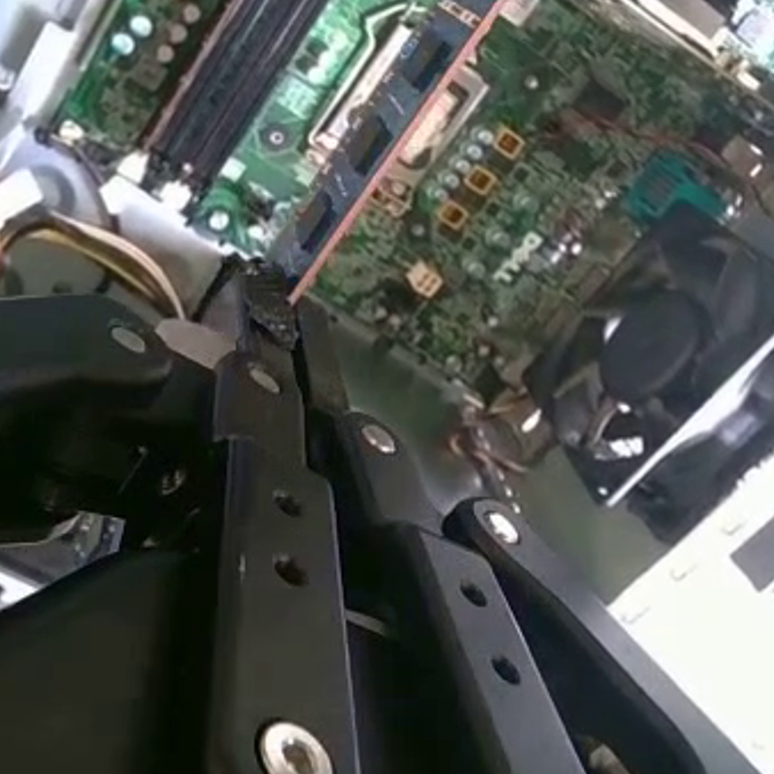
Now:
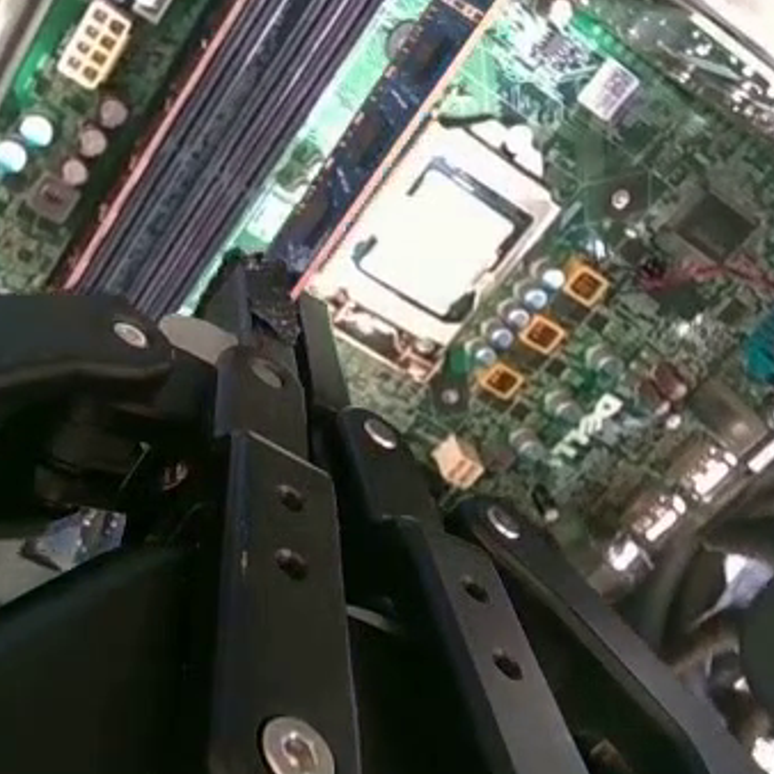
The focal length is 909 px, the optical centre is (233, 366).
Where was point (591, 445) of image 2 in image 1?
[522, 272]
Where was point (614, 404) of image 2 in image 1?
[537, 240]
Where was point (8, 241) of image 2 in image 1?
[115, 107]
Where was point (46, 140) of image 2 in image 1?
[147, 33]
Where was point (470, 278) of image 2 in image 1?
[427, 136]
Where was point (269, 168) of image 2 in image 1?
[290, 57]
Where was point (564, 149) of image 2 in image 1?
[490, 46]
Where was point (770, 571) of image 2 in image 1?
[622, 318]
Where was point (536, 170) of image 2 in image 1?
[472, 60]
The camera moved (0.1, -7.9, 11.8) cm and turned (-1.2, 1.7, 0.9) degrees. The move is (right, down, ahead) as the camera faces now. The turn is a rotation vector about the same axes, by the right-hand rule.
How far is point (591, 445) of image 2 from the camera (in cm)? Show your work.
In image 1: (522, 272)
Lens distortion: small
Without the rotation = (522, 272) rotated by (1.2, -1.7, -0.9) degrees = (492, 249)
Disparity in y = 249 - 445 = -196 px
Pixels from centre = 249 - 366 = -117 px
Depth = (focal length × move down - pixels from centre × move ahead) / disparity = (909 × (-7.9) - (-117) × 11.8) / (-196) = (-7181.1 - (-1380.6)) / (-196) = -5800.5 / (-196) = 29.6 cm
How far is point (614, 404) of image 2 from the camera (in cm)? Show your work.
In image 1: (537, 240)
Lens distortion: small
Without the rotation = (537, 240) rotated by (1.2, -1.7, -0.9) degrees = (506, 217)
Disparity in y = 217 - 404 = -187 px
Pixels from centre = 217 - 366 = -149 px
Depth = (focal length × move down - pixels from centre × move ahead) / disparity = (909 × (-7.9) - (-149) × 11.8) / (-187) = (-7181.1 - (-1758.2)) / (-187) = -5422.9 / (-187) = 29.0 cm
